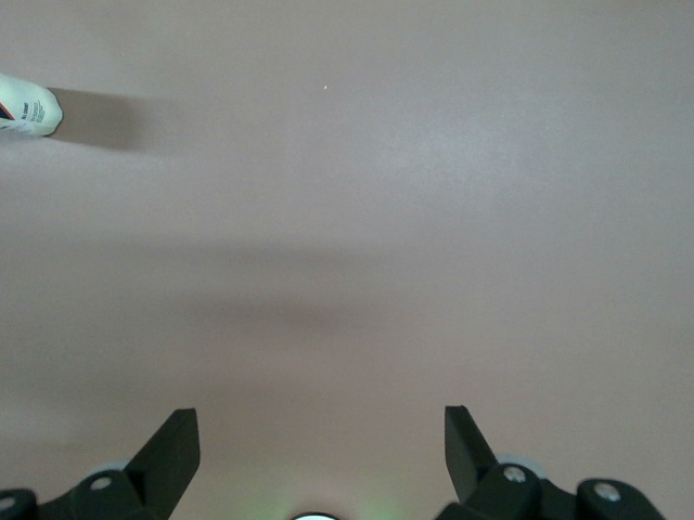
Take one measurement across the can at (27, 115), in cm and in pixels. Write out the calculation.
Physical span ≈ 6.7 cm
Opposite edges: (24, 133), (34, 84)
Span in the image = sqrt((34 - 24)^2 + (133 - 84)^2) = 50 px
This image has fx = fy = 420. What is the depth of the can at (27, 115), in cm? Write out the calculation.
Depth = focal length * physical span / span in the image = 420 * 6.7 / 50 = 56.3 cm
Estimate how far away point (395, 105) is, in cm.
58.5
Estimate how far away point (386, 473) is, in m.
0.677
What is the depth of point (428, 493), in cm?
67.8
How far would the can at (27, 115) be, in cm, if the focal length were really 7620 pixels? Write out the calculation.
Depth = focal length * physical span / span in the image = 7620 * 6.7 / 50 = 1021.1 cm
